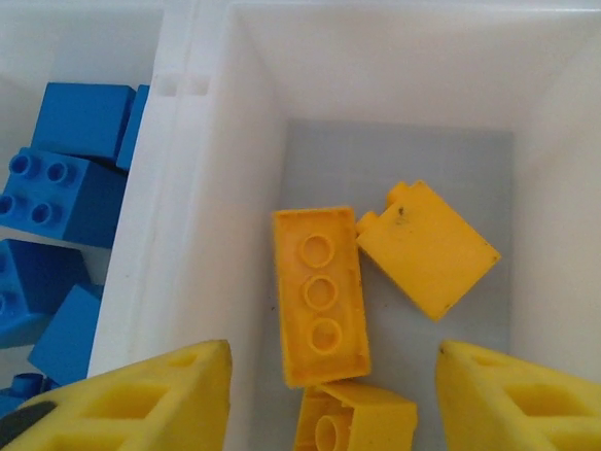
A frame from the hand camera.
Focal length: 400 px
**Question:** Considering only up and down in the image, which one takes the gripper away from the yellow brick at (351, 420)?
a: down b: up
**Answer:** b

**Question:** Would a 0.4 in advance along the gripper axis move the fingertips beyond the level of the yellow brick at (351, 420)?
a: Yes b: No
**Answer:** b

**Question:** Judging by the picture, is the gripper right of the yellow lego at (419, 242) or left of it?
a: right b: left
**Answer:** b

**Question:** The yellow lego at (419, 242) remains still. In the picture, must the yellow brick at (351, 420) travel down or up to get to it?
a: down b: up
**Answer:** b

